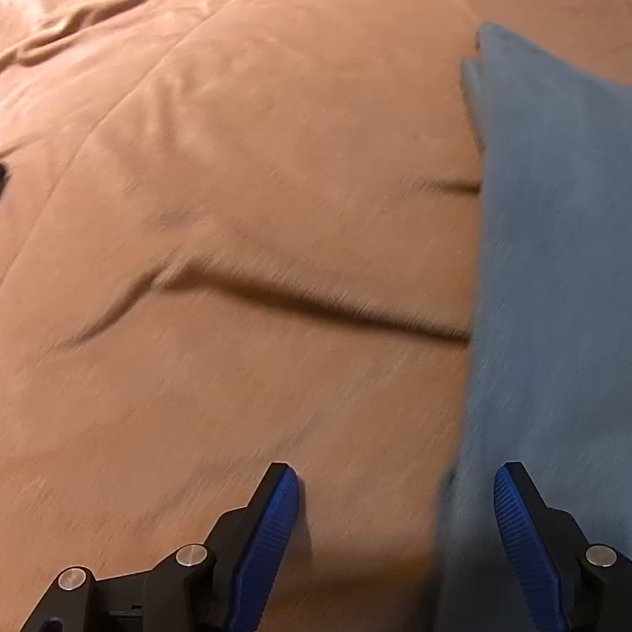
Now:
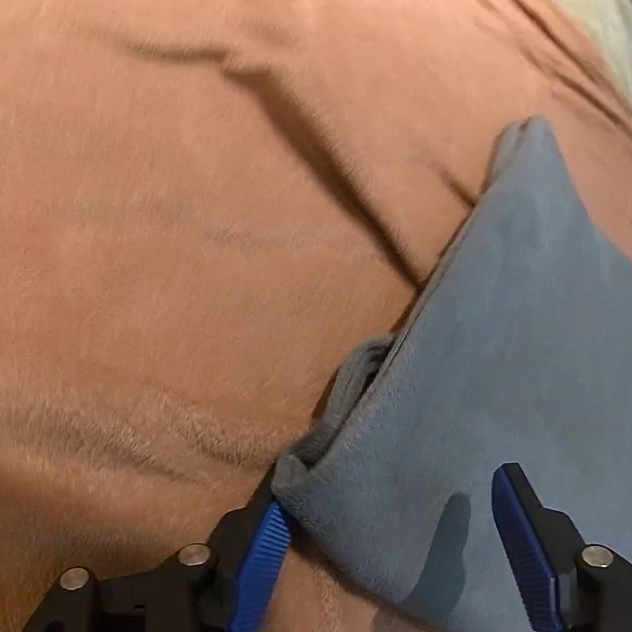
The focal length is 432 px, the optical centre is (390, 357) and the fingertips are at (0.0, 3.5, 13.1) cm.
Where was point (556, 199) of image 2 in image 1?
[560, 101]
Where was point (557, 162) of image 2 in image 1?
[534, 57]
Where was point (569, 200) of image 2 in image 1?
[573, 87]
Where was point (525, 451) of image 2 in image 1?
out of view
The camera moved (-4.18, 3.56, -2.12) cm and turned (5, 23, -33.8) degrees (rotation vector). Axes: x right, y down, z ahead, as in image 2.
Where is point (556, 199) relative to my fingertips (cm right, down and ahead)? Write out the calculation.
Match in image 1: (560, 101)
Lens distortion: too large to triangulate
Depth: about 24.7 cm
Right of the camera: about 10.6 cm
Down from the camera: about -10.0 cm
Offset = (right, down, depth) - fingertips = (10.6, -10.0, 24.7) - (0.0, 3.5, 13.1) = (10.6, -13.5, 11.6) cm
Between the fingers? no
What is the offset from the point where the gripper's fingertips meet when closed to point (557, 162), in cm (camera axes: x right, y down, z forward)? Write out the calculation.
Match in image 1: (534, 57)
Lens distortion: too large to triangulate
Depth: about 26.8 cm
Right of the camera: about 11.9 cm
Down from the camera: about -13.9 cm
Offset = (right, down, depth) - fingertips = (11.9, -13.9, 26.8) - (0.0, 3.5, 13.1) = (11.9, -17.4, 13.7) cm
Between the fingers? no
